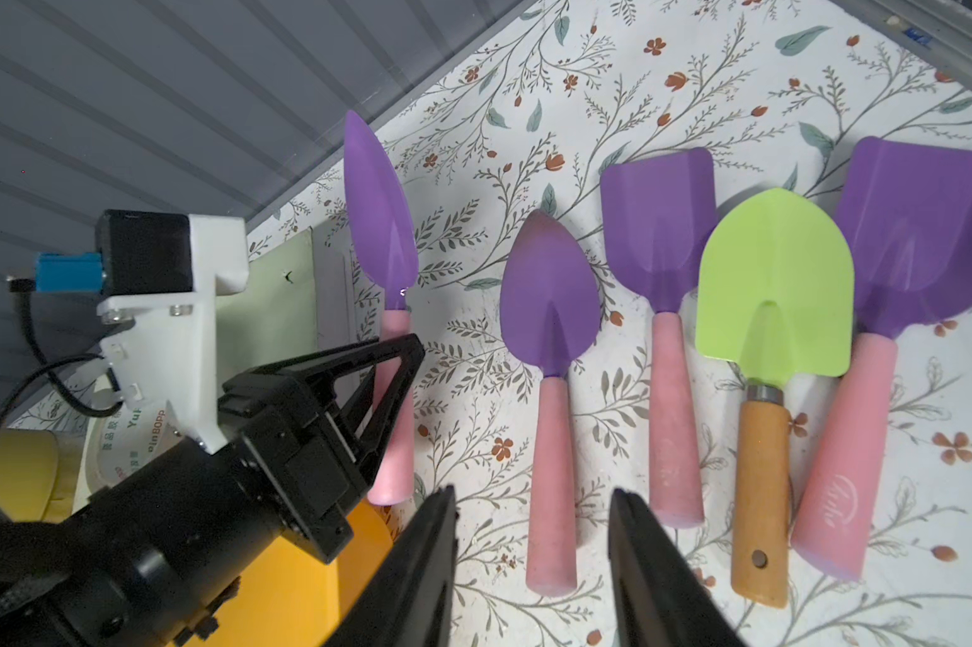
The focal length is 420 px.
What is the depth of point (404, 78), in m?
0.473
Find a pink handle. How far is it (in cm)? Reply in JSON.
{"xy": [830, 535], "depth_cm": 17.5}
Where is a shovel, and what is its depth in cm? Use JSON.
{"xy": [776, 280], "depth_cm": 23.7}
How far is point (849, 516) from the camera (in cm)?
17.5
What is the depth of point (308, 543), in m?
0.172
